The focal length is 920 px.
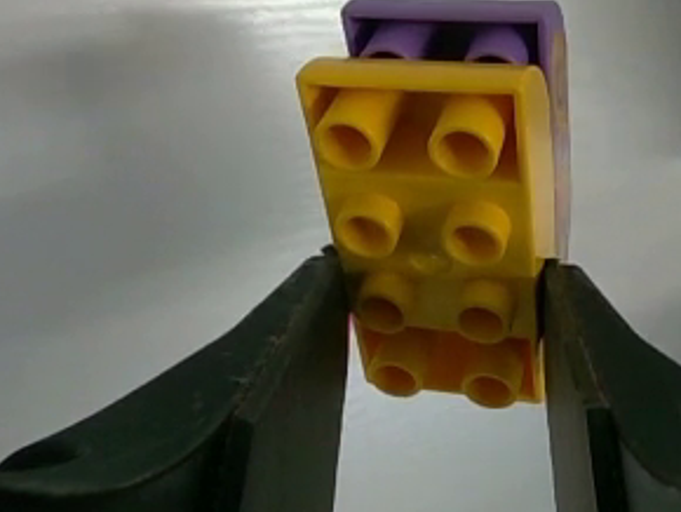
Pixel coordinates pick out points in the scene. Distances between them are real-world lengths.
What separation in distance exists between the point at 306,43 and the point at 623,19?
0.10 metres

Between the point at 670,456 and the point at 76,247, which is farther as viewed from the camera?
the point at 76,247

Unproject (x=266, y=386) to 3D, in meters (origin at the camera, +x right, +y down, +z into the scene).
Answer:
(-0.007, 0.013, 0.098)

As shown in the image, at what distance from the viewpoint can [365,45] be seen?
0.459 feet

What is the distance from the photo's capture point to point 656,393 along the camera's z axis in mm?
87

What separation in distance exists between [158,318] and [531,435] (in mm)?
121

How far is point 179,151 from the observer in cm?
22.9

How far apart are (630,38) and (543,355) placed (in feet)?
0.51

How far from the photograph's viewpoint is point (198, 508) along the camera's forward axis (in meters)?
0.08

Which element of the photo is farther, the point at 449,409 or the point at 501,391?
the point at 449,409

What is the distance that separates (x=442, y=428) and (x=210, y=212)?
95 millimetres

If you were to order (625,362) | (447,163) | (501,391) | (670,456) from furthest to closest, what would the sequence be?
1. (501,391)
2. (447,163)
3. (625,362)
4. (670,456)

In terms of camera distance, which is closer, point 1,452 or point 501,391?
point 501,391

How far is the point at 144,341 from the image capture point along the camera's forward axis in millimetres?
238

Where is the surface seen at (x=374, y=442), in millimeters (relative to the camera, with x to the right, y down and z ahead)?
(10, 52, 267)

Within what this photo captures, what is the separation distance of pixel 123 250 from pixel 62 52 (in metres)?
0.05

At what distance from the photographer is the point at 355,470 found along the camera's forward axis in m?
0.27

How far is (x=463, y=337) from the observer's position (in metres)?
0.15

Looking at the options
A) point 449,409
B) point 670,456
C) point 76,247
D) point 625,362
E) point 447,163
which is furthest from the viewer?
point 449,409

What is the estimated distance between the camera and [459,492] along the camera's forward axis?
28.1 centimetres

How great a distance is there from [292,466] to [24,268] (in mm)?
135

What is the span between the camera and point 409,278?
144 mm

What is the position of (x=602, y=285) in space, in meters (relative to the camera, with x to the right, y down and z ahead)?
(0.082, 0.009, 0.283)
